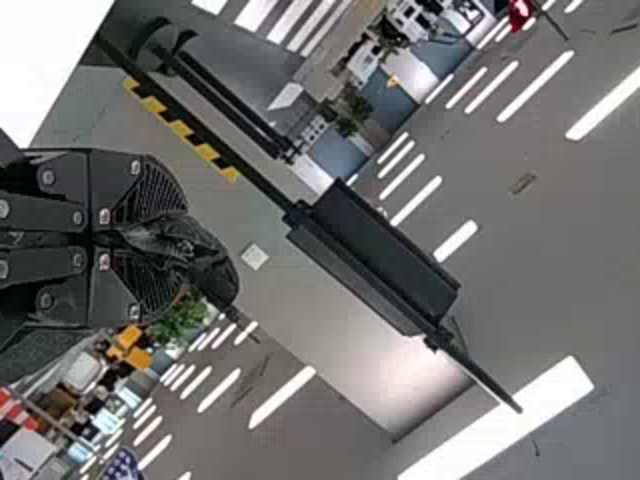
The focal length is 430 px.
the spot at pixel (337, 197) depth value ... 1.69 meters
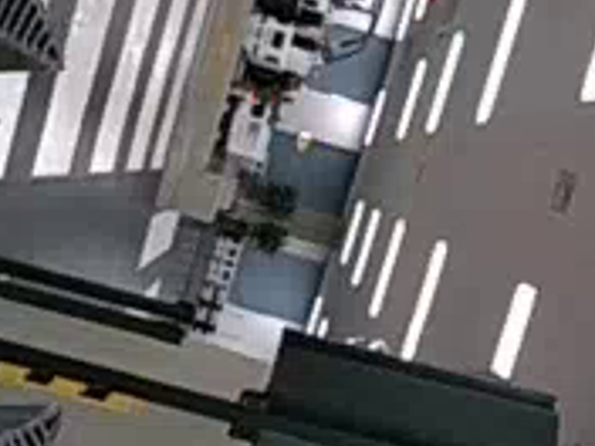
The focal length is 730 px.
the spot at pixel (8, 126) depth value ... 2.68 meters
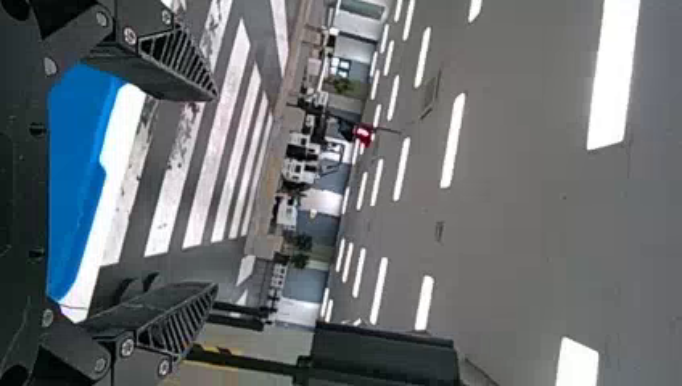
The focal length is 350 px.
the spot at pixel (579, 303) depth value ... 1.98 meters
